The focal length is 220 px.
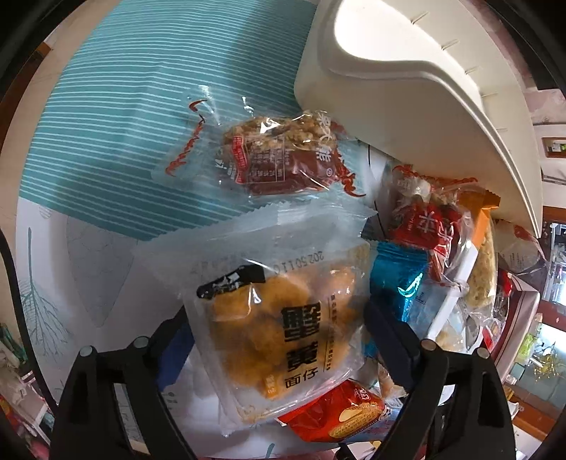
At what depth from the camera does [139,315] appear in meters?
0.079

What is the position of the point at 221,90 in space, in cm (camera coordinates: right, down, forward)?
(-2.6, -6.5, 7.5)

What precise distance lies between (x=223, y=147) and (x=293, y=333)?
3.15 inches

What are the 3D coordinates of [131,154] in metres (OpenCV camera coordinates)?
(-0.062, -0.036, 0.070)

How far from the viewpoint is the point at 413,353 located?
0.063m

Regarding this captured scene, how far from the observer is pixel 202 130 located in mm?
77

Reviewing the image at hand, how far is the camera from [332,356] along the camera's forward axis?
0.096 m

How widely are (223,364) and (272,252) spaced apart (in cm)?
5.0

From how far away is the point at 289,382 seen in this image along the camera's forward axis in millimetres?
86

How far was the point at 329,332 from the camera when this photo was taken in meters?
0.092

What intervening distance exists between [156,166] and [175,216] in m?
0.023

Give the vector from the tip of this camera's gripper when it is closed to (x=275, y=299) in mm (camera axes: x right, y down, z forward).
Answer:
(-2, -12, -49)

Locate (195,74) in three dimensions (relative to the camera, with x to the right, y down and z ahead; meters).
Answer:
(-0.039, -0.074, 0.071)

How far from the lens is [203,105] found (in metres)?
0.075

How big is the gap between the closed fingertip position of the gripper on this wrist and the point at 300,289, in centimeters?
5.0

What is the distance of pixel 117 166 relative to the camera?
2.71 inches

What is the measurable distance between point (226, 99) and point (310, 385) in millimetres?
141

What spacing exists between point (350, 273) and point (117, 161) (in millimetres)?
112

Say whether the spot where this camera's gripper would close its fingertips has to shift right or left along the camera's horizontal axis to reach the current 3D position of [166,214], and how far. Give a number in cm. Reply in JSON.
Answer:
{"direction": "left", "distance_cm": 4.5}

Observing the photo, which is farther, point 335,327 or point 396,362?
point 335,327

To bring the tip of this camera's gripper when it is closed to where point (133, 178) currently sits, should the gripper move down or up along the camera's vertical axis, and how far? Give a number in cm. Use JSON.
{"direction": "up", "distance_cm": 6.0}

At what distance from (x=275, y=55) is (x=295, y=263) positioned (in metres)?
0.099

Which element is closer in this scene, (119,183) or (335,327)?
(119,183)

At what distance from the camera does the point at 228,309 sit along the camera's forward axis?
0.250ft
